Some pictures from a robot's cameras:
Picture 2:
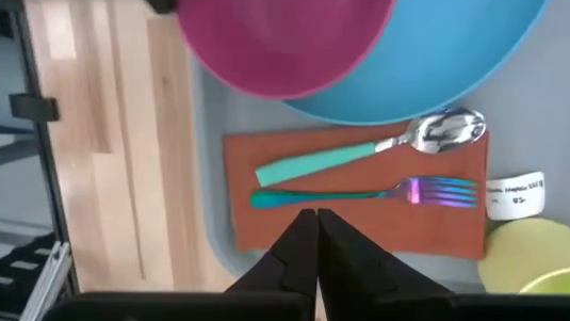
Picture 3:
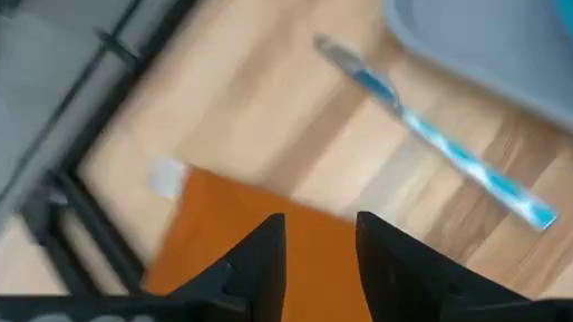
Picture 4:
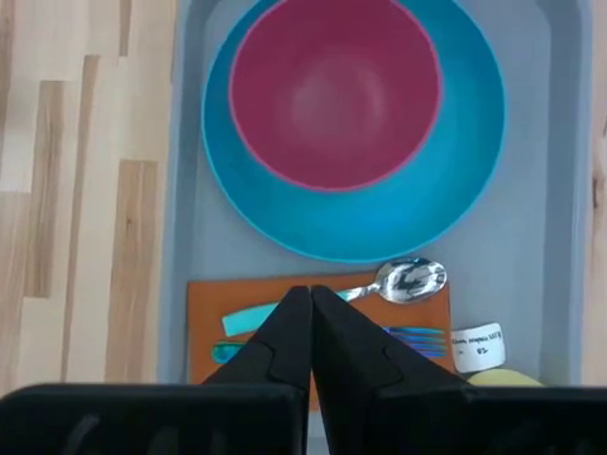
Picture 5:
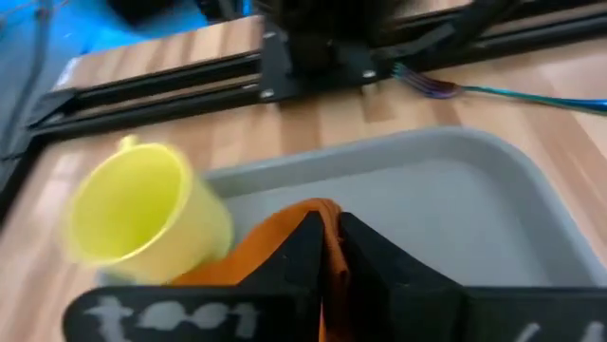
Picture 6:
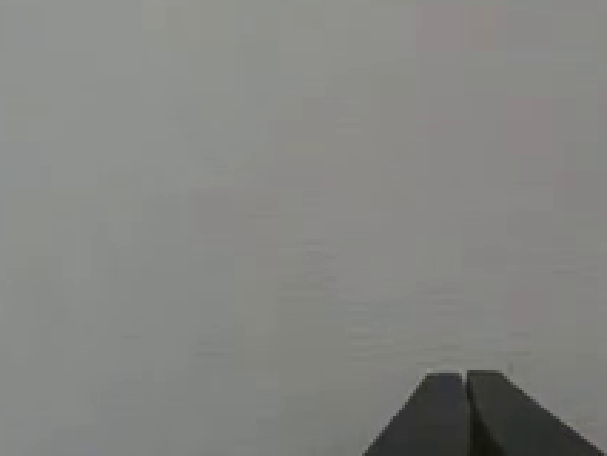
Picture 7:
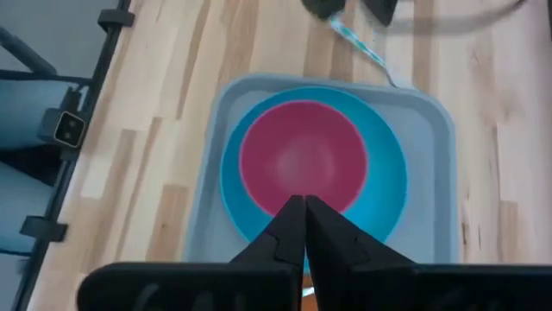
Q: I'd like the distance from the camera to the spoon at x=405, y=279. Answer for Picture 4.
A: ~35.8 centimetres
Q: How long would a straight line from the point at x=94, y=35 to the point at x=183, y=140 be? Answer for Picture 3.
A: ~191.9 centimetres
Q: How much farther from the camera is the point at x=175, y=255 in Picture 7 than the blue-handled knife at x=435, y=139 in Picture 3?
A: 10.9 centimetres
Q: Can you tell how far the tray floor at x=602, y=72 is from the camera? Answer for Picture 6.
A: ~11.8 centimetres
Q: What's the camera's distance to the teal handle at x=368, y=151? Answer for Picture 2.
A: ~30.5 centimetres
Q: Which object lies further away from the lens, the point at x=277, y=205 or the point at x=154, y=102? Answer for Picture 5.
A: The point at x=154, y=102
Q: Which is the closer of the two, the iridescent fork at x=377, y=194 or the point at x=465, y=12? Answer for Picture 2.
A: The point at x=465, y=12
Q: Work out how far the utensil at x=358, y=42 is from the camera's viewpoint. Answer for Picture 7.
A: ~46.5 centimetres
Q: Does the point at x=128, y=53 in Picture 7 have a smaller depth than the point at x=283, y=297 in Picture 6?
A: No
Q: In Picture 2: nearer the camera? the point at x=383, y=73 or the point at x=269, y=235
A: The point at x=383, y=73
